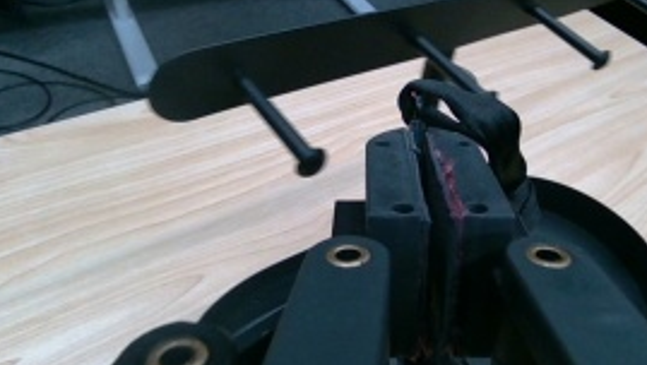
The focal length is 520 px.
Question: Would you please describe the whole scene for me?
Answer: The view looks past a black gripper, with brass-coloured rings on its parts and a dark strap looped near its tips. Ahead of it, a long dark strip with several thin rods sticking out stands over a pale wood-grain surface. A dark floor with some cables can be seen in the upper left.

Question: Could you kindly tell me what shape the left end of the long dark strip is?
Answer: The left end of the strip is rounded.

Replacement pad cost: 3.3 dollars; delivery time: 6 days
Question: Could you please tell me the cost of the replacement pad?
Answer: The replacement pad costs 3.3 dollars.

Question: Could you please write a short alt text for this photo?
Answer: A black gripper points towards a dark rack with pegs on a light wood-grain table.

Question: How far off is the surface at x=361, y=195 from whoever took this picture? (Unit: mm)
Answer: 374 mm

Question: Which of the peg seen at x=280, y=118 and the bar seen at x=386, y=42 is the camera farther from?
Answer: the bar

